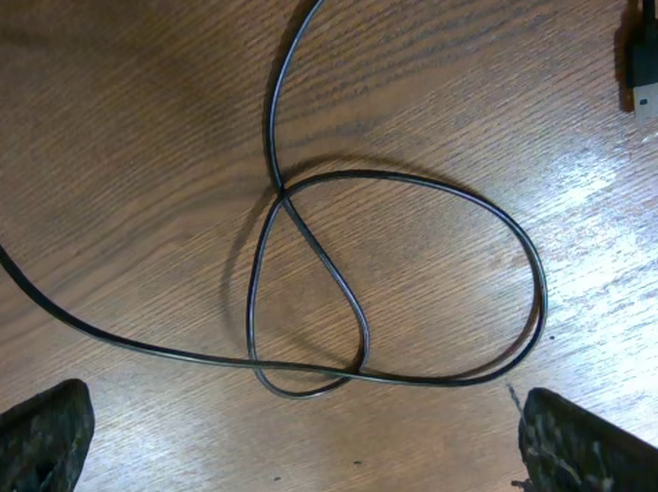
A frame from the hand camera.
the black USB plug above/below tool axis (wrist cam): up: 6 centimeters
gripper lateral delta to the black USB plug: right: 13 centimeters
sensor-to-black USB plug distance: 17 centimeters
